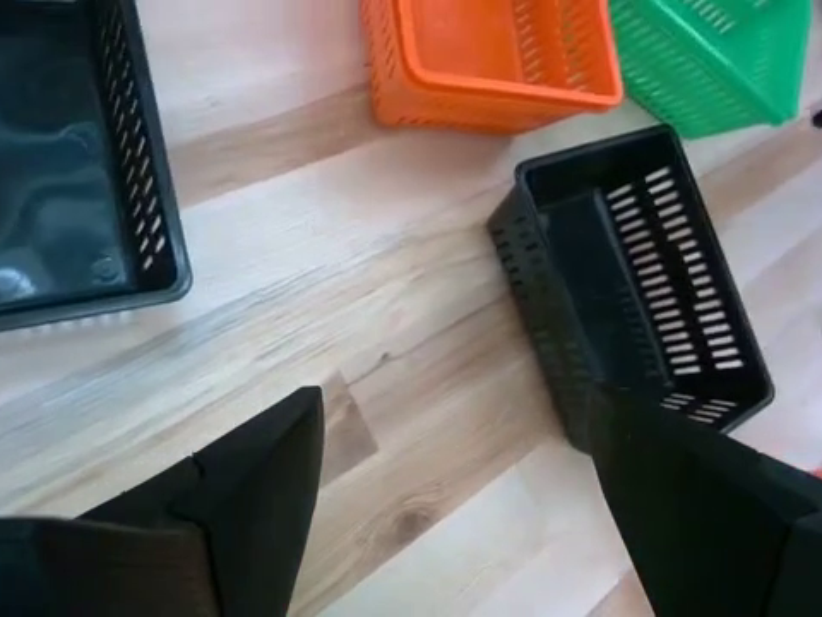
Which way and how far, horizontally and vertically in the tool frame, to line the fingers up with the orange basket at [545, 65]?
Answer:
6.7 centimetres to the right and 8.0 centimetres up
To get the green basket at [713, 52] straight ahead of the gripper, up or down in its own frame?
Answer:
up
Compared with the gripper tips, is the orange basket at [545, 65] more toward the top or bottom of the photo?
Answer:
top
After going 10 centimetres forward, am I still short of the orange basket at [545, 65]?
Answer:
yes
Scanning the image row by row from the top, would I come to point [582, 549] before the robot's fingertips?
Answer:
no
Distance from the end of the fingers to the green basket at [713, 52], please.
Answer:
around 30.3 centimetres
